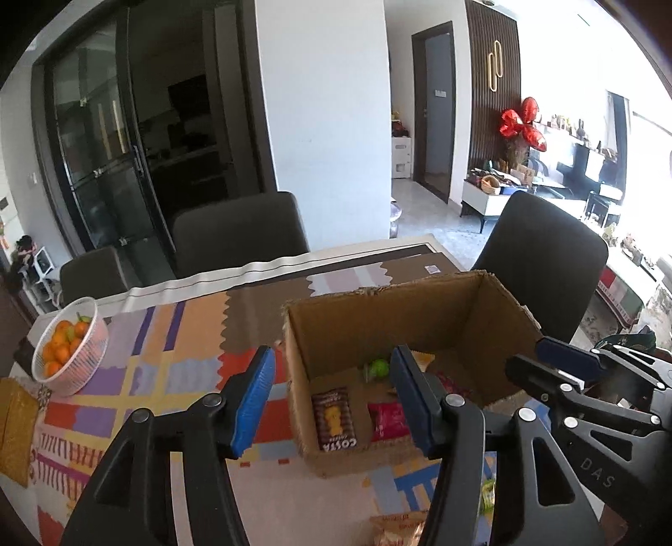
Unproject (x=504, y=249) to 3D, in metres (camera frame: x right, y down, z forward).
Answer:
(0.523, -0.111, 0.655)

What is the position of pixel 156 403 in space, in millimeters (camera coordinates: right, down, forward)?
(-278, 186, 307)

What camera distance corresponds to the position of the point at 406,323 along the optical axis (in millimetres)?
291

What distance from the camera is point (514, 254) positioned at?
0.63 meters

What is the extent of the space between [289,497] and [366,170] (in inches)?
52.67

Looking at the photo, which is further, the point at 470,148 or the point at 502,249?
the point at 470,148

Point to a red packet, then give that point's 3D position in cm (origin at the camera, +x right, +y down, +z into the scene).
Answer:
(389, 420), at (6.5, 15.6, 26.5)

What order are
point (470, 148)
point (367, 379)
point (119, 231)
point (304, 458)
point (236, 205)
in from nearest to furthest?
1. point (304, 458)
2. point (367, 379)
3. point (236, 205)
4. point (119, 231)
5. point (470, 148)

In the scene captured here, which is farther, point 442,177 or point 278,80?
point 442,177

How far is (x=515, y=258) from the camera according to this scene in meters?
0.62

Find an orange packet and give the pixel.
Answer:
[397, 527]

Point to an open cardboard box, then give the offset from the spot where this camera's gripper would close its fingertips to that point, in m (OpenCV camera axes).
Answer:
(420,313), offset (0.101, -0.003, 0.153)

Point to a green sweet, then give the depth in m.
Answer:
[378, 368], 0.325 m

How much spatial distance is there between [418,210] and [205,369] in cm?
257.2

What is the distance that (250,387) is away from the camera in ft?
0.29

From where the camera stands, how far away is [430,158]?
120.76 inches

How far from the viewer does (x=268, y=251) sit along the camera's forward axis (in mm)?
669

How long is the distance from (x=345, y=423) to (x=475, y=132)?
2555mm

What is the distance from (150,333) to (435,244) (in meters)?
0.68

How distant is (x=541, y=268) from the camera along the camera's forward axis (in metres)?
0.55

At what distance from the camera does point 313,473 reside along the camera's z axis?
0.790 feet

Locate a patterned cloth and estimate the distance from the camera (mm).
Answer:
(168, 370), 358 mm

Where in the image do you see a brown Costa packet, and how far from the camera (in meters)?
[335, 418], 0.281 meters
